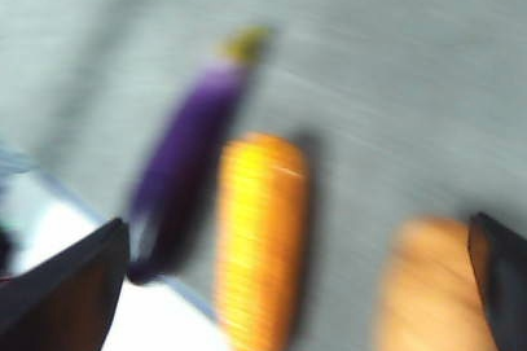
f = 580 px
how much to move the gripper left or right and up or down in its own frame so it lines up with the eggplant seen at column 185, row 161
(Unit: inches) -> 3.2 inches left; 4.8 inches down
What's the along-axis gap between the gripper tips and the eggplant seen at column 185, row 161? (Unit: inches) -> Approximately 10.5 inches
